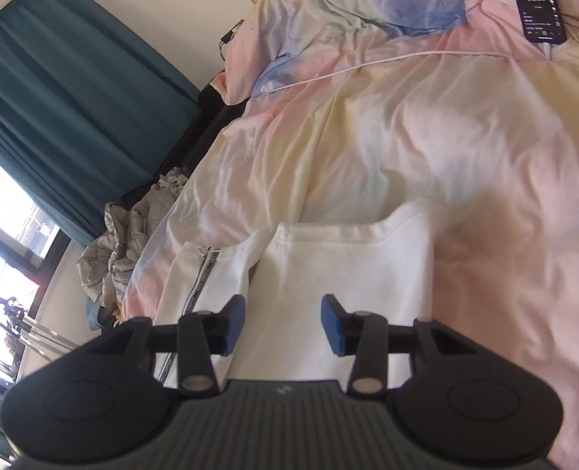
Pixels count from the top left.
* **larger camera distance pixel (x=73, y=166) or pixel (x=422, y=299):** pixel (x=73, y=166)
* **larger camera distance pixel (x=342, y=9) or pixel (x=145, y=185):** pixel (x=145, y=185)
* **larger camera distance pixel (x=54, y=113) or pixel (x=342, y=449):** pixel (x=54, y=113)
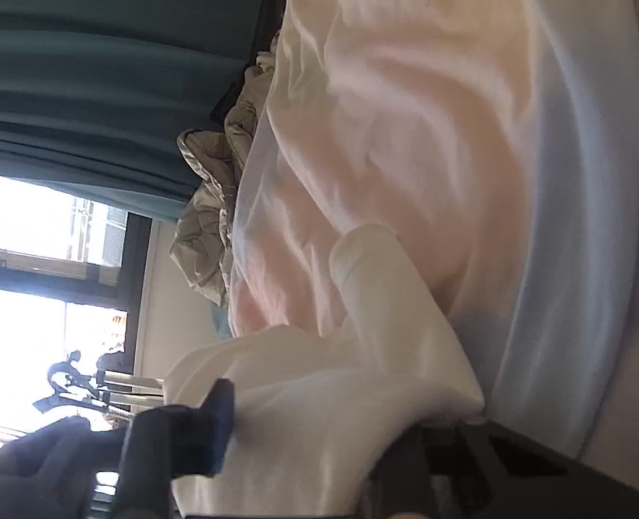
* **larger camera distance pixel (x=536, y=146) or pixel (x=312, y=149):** pixel (x=312, y=149)
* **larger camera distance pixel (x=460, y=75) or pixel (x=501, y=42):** pixel (x=460, y=75)
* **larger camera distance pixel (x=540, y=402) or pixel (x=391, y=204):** pixel (x=391, y=204)
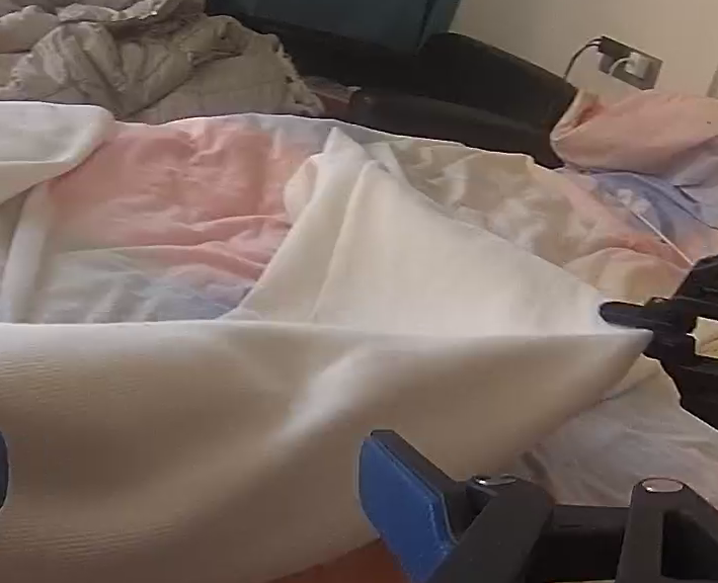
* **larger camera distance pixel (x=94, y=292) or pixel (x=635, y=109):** pixel (x=635, y=109)
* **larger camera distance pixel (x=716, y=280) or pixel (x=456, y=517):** pixel (x=716, y=280)
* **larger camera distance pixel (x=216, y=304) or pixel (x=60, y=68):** pixel (x=60, y=68)
